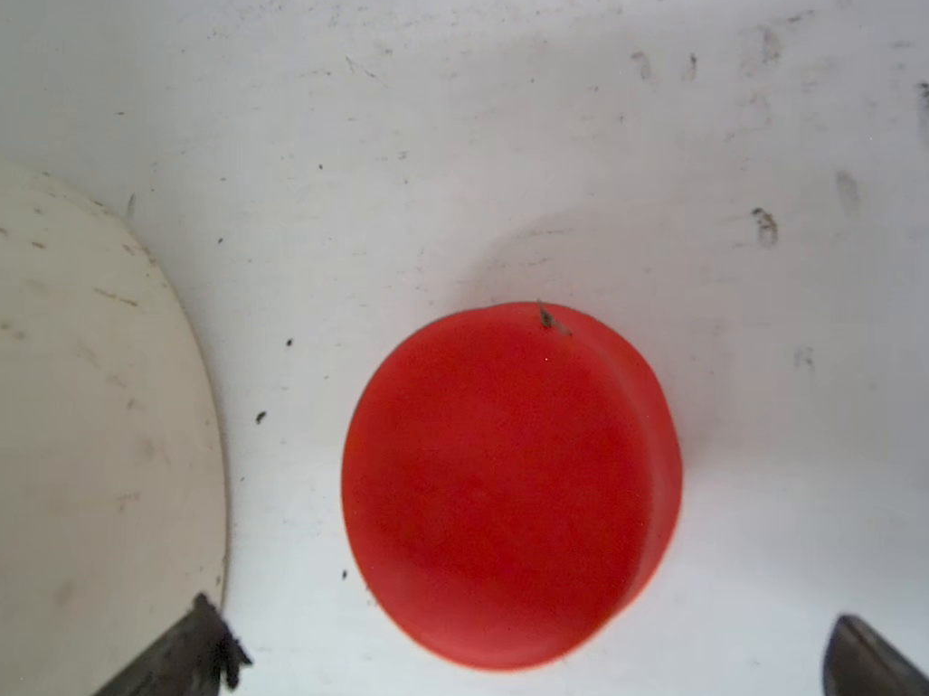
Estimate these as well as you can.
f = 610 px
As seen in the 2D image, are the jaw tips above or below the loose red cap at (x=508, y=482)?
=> below
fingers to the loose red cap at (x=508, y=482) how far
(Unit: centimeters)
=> 2.8cm
